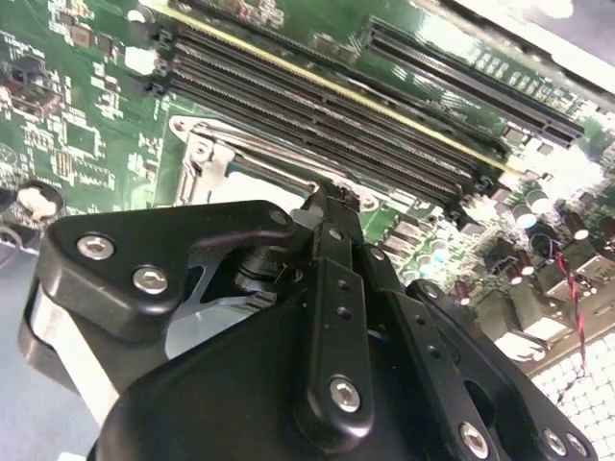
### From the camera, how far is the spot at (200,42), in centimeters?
14.4 cm

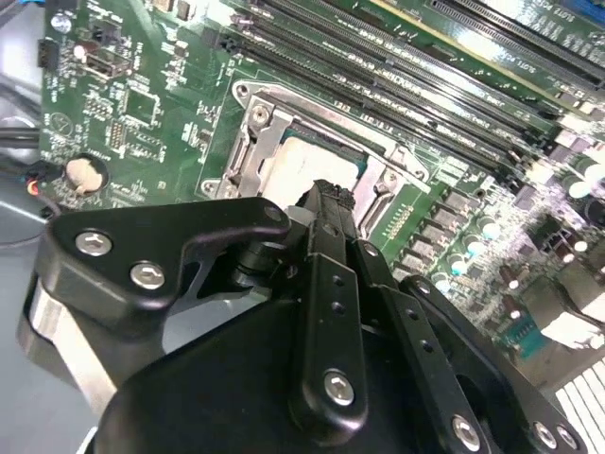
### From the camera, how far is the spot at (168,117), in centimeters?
18.7 cm

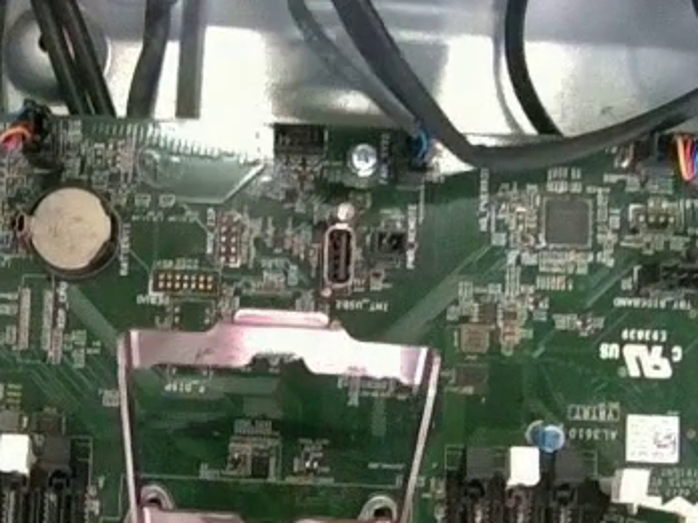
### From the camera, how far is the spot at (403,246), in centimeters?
19.9 cm

